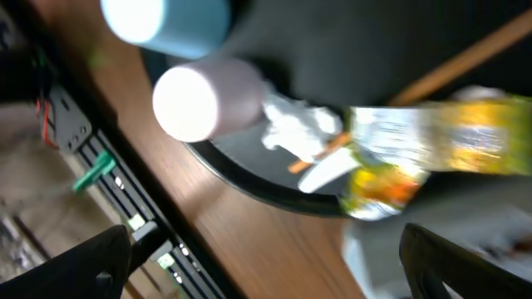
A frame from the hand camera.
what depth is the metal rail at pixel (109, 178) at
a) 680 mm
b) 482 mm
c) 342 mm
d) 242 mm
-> c
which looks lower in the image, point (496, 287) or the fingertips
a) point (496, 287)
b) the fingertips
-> a
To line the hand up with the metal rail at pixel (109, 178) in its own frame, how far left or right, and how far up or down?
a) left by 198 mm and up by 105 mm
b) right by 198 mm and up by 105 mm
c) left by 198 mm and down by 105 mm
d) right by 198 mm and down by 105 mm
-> c
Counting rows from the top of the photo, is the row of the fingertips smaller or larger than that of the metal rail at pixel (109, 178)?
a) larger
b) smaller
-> a
